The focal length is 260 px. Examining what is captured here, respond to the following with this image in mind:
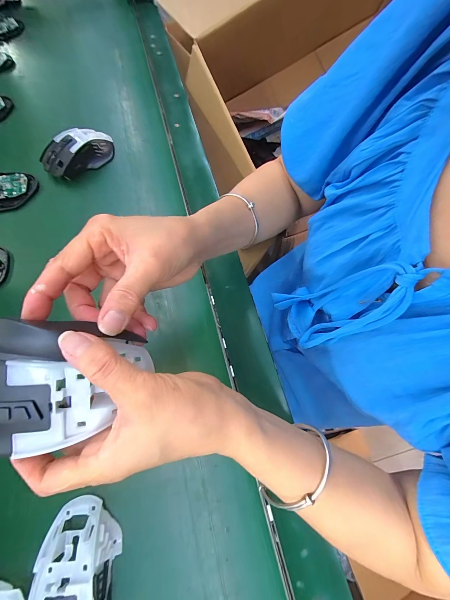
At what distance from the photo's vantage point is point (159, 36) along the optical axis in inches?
23.60

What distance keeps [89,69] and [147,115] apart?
0.574 m

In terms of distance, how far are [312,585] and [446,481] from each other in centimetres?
15.8

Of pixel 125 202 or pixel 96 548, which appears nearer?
pixel 96 548

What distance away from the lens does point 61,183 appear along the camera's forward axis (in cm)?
40.9

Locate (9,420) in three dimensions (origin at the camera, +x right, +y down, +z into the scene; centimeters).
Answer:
(-11.2, 6.3, 13.7)

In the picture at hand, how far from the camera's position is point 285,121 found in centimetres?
26.3

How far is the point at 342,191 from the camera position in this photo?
21.8cm

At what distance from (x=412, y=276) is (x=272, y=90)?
794mm

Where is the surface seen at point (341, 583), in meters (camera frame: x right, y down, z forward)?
(0.104, 0.255, 0.235)

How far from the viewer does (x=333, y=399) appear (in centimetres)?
39.4

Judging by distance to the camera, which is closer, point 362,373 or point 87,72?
point 362,373

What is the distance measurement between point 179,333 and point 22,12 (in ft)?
3.221

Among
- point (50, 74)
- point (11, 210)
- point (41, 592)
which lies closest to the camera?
point (41, 592)

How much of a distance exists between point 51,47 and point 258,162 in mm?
649

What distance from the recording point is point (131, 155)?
446 mm

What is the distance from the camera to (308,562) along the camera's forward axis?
0.239m

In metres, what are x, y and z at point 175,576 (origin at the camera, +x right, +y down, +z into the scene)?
(-0.044, 0.249, 0.236)

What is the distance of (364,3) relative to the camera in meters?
0.582

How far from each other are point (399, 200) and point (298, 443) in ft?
0.617

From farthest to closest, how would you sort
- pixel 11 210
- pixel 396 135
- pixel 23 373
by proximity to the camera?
pixel 11 210, pixel 396 135, pixel 23 373

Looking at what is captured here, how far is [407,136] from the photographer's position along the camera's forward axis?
0.561 feet
